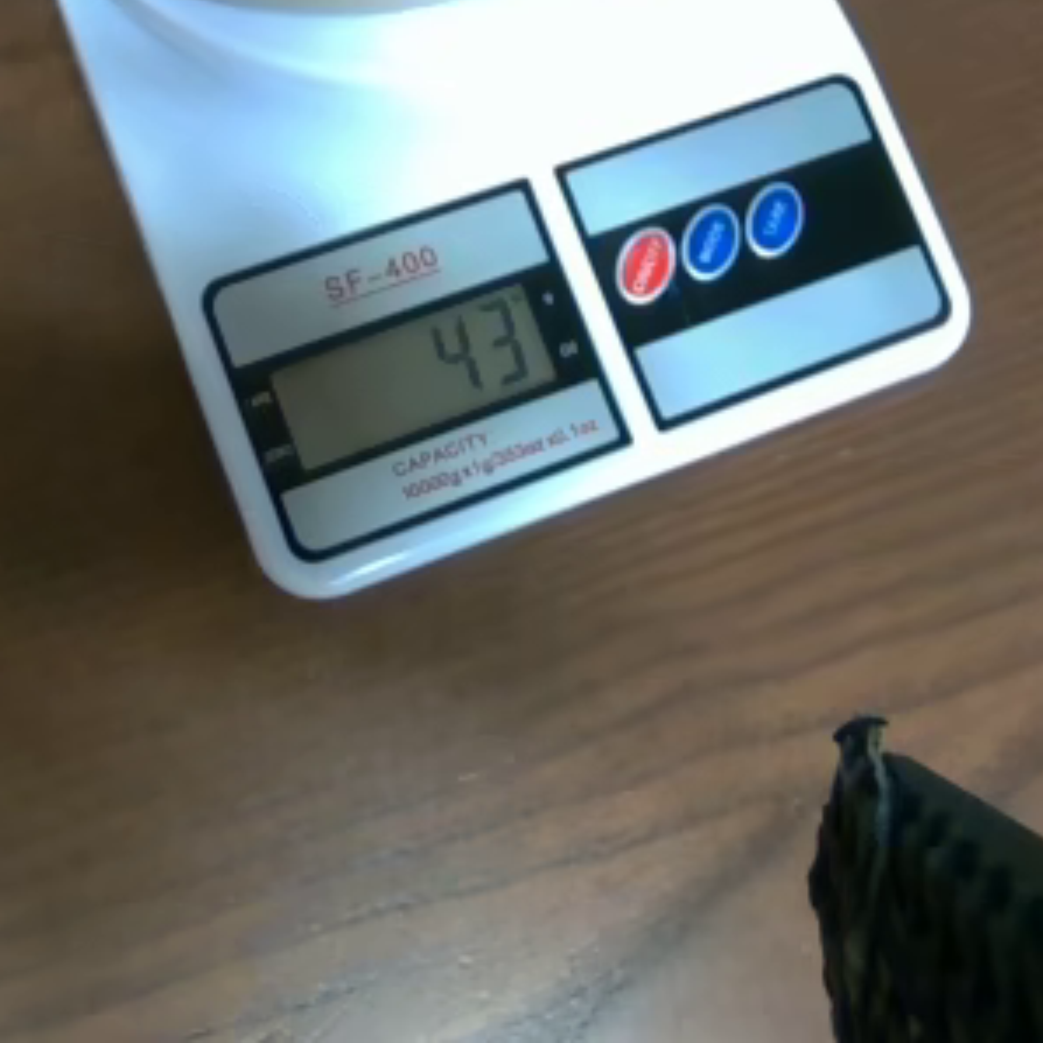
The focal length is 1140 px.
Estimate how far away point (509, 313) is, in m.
0.22
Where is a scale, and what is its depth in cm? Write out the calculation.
Position in the image: (544, 239)
Endpoints: (150, 264), (843, 16)
Apparent span = sqrt((843 - 150)^2 + (264 - 16)^2) = 736 px
Actual span: about 15.0 cm
Distance = focal length * actual span / apparent span = 1140 * 15.0 / 736 = 23.2 cm
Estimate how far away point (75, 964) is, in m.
0.20
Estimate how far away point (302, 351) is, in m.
0.21
